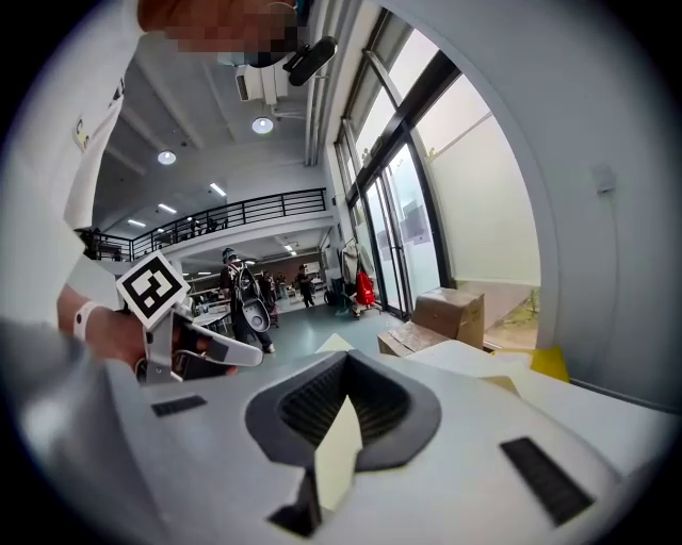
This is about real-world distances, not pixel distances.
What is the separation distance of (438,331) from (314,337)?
205.5 cm

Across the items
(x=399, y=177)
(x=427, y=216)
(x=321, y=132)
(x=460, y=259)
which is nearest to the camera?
(x=460, y=259)

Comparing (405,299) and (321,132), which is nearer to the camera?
(405,299)

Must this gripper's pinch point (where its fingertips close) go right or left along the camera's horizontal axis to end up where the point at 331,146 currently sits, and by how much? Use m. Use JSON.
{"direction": "left", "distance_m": 0.404}

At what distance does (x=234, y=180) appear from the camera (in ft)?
13.89

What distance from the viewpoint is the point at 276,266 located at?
6059 mm

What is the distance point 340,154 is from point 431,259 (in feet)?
12.82

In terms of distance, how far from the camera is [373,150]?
2.06m

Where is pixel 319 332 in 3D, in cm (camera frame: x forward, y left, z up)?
(273.1, 48.4, -109.8)

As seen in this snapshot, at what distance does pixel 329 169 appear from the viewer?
12.861 feet

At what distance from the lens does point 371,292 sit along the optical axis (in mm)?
2790

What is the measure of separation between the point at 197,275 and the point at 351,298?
237.40 inches

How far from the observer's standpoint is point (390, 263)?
257.5cm

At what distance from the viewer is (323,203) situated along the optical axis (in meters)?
4.91

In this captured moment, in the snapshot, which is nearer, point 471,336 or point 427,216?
point 471,336

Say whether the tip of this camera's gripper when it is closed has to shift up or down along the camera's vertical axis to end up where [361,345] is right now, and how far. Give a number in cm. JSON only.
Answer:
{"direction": "down", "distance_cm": 93.1}

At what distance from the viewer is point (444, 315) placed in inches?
39.46

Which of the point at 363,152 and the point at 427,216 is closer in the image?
the point at 427,216

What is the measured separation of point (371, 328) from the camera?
244.7cm

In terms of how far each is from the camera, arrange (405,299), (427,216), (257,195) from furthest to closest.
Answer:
1. (257,195)
2. (405,299)
3. (427,216)

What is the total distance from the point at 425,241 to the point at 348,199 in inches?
100.56

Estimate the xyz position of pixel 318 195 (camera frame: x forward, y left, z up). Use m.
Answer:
(4.829, 0.906, 2.417)

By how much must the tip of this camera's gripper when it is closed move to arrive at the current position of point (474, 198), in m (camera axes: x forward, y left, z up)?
(0.907, -1.021, 0.627)

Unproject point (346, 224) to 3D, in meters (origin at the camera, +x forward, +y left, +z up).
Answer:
(3.896, -0.010, 1.161)

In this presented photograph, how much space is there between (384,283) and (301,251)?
4.17 m

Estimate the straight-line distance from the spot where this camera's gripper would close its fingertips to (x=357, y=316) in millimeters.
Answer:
2914

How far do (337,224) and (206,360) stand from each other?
4.34 metres
